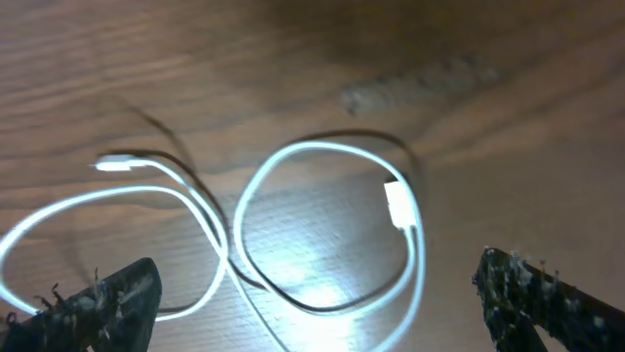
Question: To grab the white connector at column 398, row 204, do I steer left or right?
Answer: Going by the photo, right.

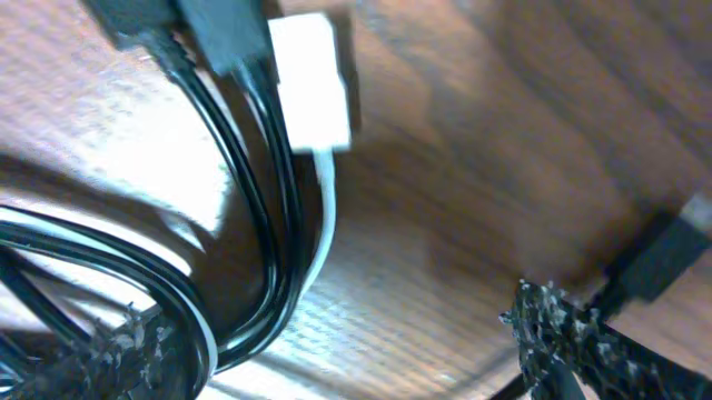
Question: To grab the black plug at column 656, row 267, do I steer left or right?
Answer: Going by the photo, right.

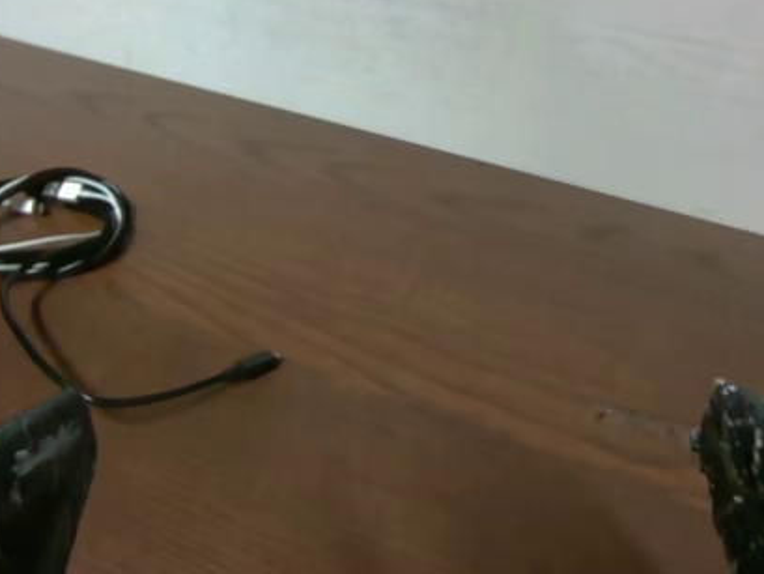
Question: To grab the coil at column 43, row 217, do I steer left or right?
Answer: Going by the photo, left.

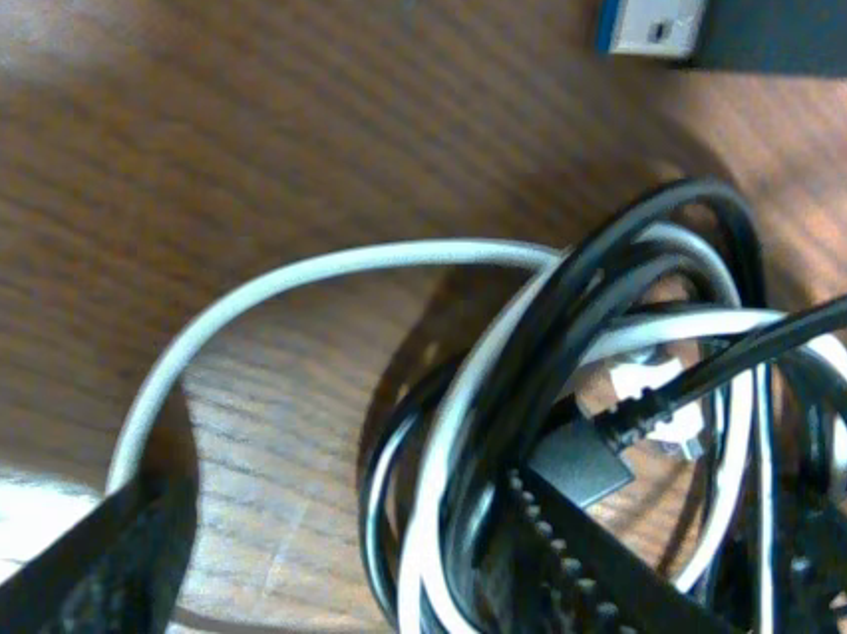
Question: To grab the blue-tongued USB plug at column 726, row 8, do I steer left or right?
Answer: Going by the photo, right.

